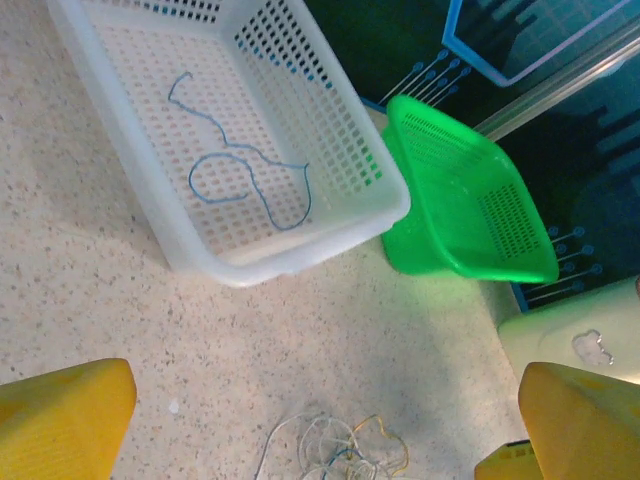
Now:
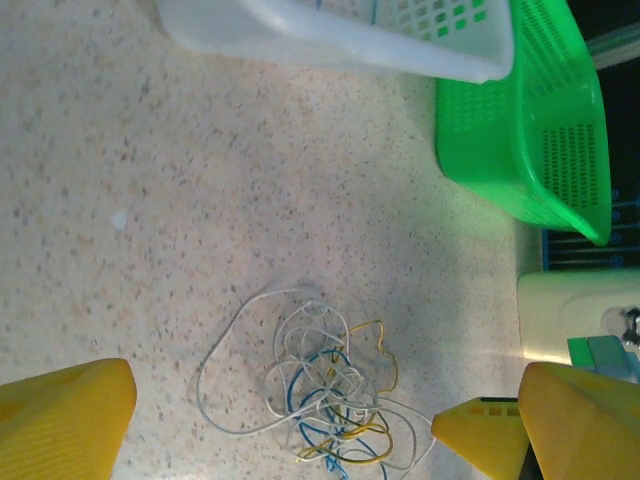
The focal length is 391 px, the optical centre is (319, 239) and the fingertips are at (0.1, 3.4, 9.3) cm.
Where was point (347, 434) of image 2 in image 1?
out of view
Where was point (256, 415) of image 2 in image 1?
out of view
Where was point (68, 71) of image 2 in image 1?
[124, 323]
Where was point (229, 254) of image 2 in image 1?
[250, 402]
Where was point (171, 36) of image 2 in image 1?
[177, 271]
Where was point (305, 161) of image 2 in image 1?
[286, 312]
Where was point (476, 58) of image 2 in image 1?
[383, 212]
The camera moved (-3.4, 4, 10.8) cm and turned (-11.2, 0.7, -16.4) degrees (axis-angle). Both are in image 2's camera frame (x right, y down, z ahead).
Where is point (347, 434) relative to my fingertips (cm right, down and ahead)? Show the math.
In image 1: out of view, so can't triangulate
Depth by eye ≈ 26.9 cm
Right of the camera = (x - centre x) * depth / focal length = (347 - 319) * 26.9 / 391 = 1.9 cm
Down from the camera = (y - centre y) * depth / focal length = (434 - 239) * 26.9 / 391 = 13.4 cm
Offset = (right, down, depth) - fingertips = (1.9, 13.4, 26.9) - (0.1, 3.4, 9.3) = (1.8, 10.0, 17.6) cm
Would the fingertips close on that exact spot? no
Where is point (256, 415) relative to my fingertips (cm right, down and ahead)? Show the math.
In image 1: out of view, so can't triangulate
Depth by eye ≈ 23.2 cm
Right of the camera = (x - centre x) * depth / focal length = (256 - 319) * 23.2 / 391 = -3.7 cm
Down from the camera = (y - centre y) * depth / focal length = (415 - 239) * 23.2 / 391 = 10.4 cm
Offset = (right, down, depth) - fingertips = (-3.7, 10.4, 23.2) - (0.1, 3.4, 9.3) = (-3.8, 7.0, 13.9) cm
Would the fingertips close on that exact spot? no
